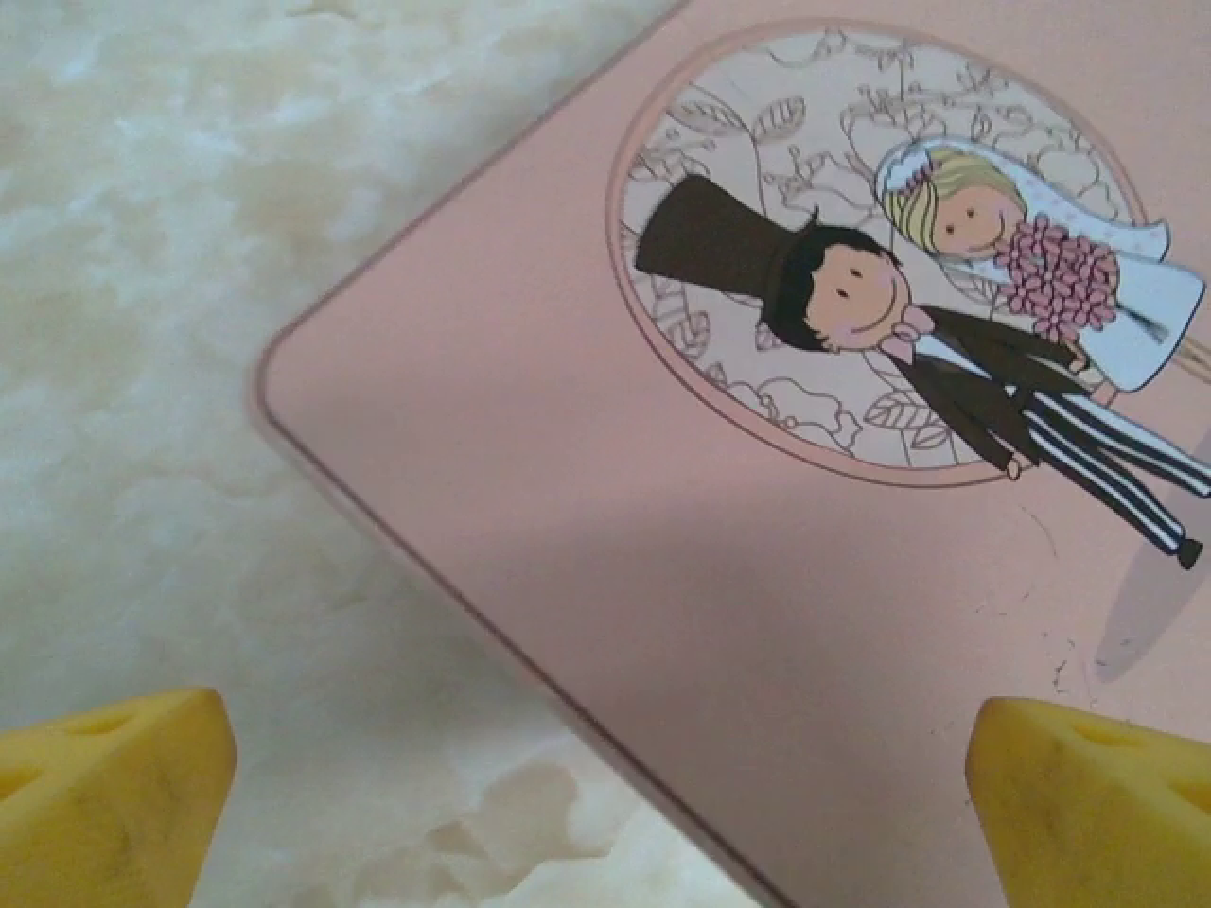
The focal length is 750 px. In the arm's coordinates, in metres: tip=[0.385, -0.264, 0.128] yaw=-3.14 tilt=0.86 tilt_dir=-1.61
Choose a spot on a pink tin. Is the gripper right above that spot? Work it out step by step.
Pink tin: pixel (568, 587)
Where the gripper would land: (590, 741)
Offset right in the picture: about -0.004 m
Offset up in the picture: about 0.025 m
Picture right, in the arm's axes = (cos(yaw), sin(yaw)) = (cos(-3.14), sin(-3.14)) = (-1.000, -0.002)
Picture up, in the arm's axes = (-sin(yaw), cos(yaw)) = (0.002, -1.000)
Move = offset right * picture right + offset up * picture up = -0.004 * (-1.000, -0.002) + 0.025 * (0.002, -1.000) = (0.004, -0.025) m
Target = tip + move = (0.385, -0.264) + (0.004, -0.025) = (0.389, -0.289) m
Distance to move = sqrt(0.004^2 + (-0.025)^2) = 0.025 m
Lined up (within 0.02 m)? 0.025 >= 0.02, so no
